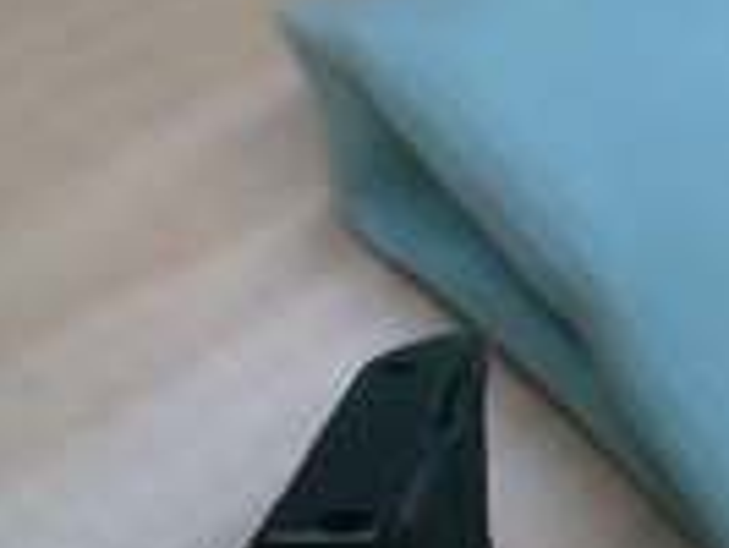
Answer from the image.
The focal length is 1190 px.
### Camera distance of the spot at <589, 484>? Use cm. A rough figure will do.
Close to 13 centimetres.

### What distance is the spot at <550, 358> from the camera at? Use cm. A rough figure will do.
Depth: 14 centimetres.

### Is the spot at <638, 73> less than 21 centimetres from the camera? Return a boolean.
True

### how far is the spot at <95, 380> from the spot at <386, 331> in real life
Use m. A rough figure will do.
Just about 0.03 metres.

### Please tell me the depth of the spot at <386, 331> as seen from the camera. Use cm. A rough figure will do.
It's roughly 14 centimetres from the lens.

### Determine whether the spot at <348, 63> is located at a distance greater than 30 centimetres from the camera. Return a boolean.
False

